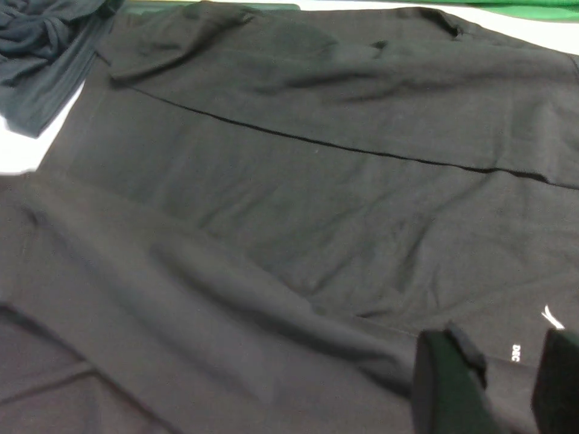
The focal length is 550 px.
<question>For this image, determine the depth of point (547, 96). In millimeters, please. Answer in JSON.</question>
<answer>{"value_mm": 463}</answer>
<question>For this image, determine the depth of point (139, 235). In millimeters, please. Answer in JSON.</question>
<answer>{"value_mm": 451}</answer>
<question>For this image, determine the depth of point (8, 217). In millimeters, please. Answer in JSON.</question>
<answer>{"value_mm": 436}</answer>
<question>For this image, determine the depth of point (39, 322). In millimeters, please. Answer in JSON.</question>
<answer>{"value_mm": 430}</answer>
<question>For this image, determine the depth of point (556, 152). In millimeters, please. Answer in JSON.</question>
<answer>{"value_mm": 432}</answer>
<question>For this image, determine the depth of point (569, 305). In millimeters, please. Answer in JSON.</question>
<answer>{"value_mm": 368}</answer>
